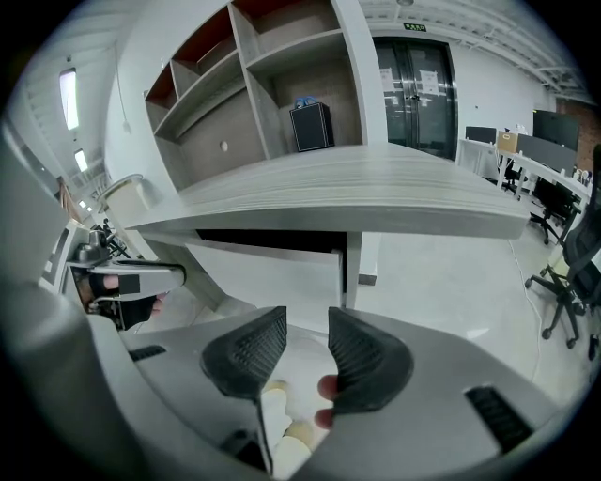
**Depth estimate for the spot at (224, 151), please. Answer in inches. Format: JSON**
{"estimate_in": 20.4}

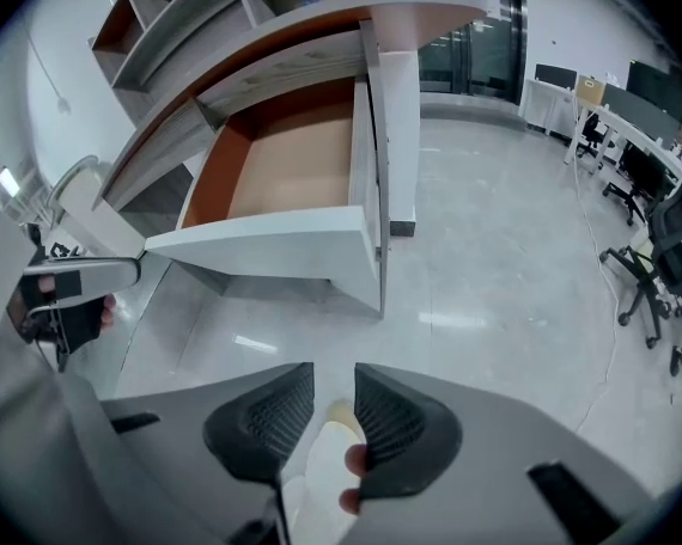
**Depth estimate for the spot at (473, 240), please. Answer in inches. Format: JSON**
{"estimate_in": 29.6}

